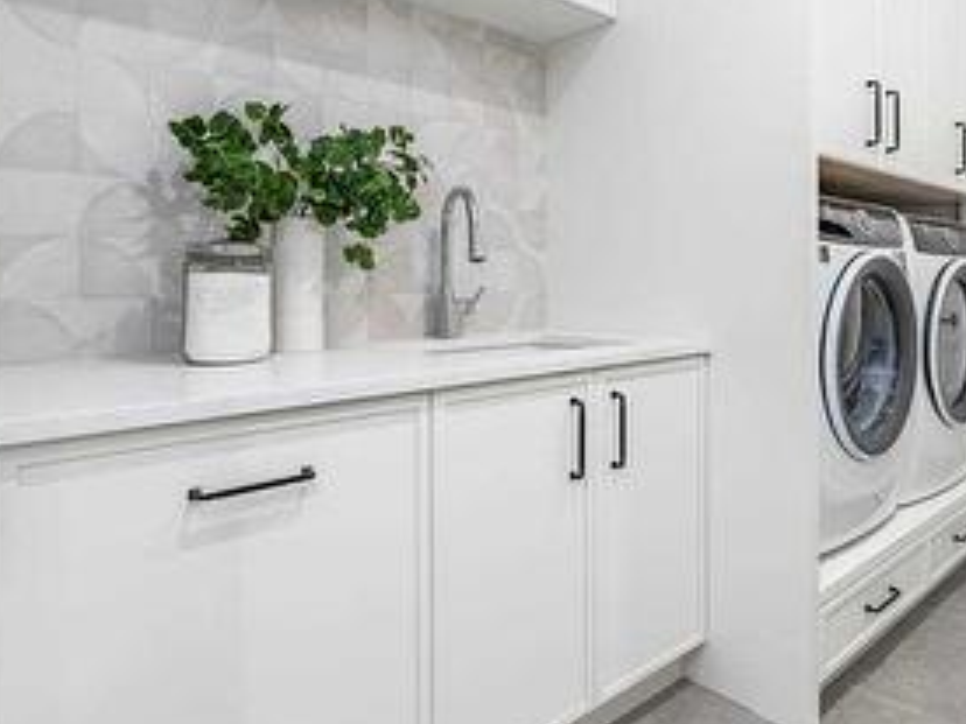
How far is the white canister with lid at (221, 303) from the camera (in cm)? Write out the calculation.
Edge pixels: (227, 240), (227, 365)
Real size ≈ 22.5 cm
Apparent size = 365 - 240 = 125 px
Focal length ≈ 780 px
Depth = focal length × real size / apparent size = 780 × 22.5 / 125 = 140.4 cm
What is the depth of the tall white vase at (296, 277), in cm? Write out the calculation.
Edge pixels: (298, 218), (298, 353)
Real size ≈ 28.3 cm
Apparent size = 353 - 218 = 135 px
Depth = focal length × real size / apparent size = 780 × 28.3 / 135 = 163.5 cm
